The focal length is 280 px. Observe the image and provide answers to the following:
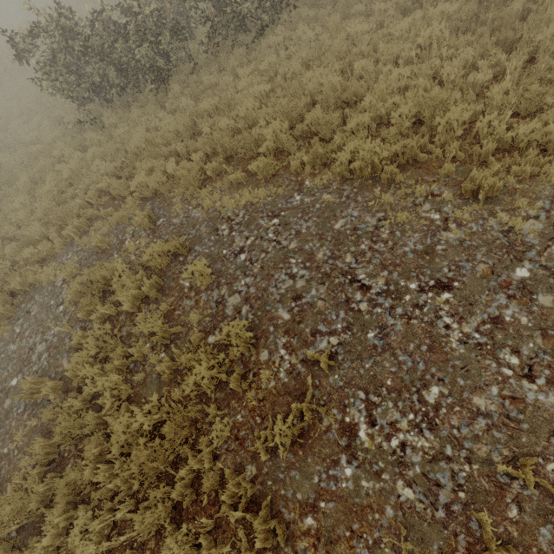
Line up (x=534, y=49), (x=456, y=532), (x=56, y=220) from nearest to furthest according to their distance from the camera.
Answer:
(x=456, y=532) → (x=534, y=49) → (x=56, y=220)

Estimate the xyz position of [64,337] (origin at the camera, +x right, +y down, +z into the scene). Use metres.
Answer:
(-4.92, 1.41, 6.44)

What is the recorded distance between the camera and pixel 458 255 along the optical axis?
4.39 meters

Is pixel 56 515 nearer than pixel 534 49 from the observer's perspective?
Yes

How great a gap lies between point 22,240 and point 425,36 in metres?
12.4

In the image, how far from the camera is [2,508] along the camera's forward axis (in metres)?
4.41

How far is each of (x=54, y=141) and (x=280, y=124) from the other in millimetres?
11598

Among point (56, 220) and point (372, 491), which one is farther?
point (56, 220)

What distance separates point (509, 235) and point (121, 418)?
6.70 meters

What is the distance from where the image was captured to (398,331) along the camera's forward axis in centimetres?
414

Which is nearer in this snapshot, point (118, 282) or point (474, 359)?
point (474, 359)

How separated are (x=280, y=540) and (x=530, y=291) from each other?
449 centimetres

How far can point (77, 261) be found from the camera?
7.77 metres

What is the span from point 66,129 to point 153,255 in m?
11.3

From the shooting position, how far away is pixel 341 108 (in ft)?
23.8

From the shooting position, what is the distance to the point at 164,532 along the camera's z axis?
385 cm

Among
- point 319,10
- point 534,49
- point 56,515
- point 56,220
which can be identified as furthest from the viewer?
point 319,10

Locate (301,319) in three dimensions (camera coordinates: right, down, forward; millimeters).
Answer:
(421, 736, 4726)

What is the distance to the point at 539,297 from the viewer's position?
148 inches

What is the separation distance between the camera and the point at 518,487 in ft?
9.76

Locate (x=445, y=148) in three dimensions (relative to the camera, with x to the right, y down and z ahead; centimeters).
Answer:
(315, -241, 521)

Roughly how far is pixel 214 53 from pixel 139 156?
16.6 feet

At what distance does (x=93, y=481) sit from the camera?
4.18m
